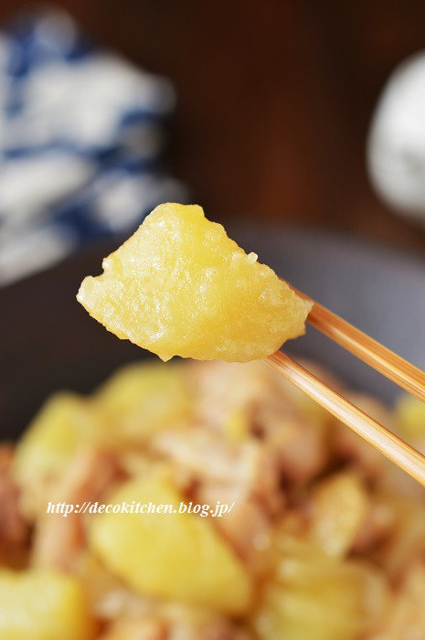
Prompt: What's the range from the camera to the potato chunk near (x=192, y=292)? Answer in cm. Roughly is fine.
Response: ~19 centimeters.

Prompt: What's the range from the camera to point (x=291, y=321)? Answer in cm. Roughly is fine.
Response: ~19 centimeters.

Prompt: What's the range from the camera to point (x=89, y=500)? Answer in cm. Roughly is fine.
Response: ~26 centimeters.

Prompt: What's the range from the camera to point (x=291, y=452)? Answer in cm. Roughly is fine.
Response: ~27 centimeters.

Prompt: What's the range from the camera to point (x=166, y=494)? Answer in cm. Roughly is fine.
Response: ~26 centimeters.

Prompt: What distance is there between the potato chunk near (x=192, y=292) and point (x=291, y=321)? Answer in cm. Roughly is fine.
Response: ~2 centimeters.

